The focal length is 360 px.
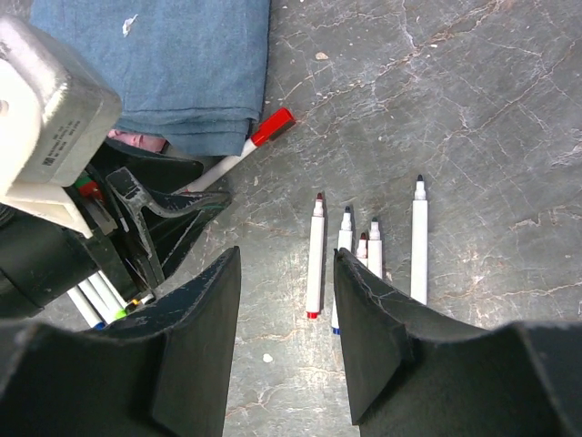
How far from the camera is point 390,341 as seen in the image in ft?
0.21

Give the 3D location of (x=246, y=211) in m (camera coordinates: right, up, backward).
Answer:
(-0.034, 0.006, -0.273)

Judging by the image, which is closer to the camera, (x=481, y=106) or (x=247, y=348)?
(x=481, y=106)

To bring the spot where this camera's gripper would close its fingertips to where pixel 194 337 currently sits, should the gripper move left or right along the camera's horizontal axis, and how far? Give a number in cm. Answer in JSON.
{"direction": "left", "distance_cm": 1.8}

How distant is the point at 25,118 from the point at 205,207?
0.460ft

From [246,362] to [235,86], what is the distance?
0.20 meters

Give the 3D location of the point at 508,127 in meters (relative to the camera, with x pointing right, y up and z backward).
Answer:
(0.132, 0.055, -0.213)

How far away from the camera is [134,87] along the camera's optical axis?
26.4 cm

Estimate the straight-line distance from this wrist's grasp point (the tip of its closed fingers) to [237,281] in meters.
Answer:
0.03

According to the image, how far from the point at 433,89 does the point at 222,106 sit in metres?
0.14

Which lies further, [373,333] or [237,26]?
[237,26]

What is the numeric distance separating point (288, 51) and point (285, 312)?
7.60 inches

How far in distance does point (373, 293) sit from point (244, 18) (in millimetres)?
226

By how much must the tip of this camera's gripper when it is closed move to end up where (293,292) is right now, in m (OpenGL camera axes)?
(0.004, -0.037, -0.111)

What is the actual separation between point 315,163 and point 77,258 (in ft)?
0.52

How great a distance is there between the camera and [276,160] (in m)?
0.27

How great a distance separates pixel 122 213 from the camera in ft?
0.60

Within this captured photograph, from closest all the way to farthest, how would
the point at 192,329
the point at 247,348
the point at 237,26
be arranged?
1. the point at 192,329
2. the point at 237,26
3. the point at 247,348

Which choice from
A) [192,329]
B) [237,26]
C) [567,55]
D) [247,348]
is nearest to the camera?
[192,329]

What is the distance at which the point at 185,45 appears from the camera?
0.829 ft

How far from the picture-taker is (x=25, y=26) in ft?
0.36

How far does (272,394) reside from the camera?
0.871 ft

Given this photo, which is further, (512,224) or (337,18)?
(337,18)

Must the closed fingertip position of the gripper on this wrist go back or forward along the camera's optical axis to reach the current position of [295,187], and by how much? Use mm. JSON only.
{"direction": "forward", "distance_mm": 110}

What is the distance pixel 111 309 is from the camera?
0.31m

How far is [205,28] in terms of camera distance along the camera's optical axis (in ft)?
0.82

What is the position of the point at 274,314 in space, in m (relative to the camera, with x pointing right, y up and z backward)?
(-0.012, -0.071, -0.265)
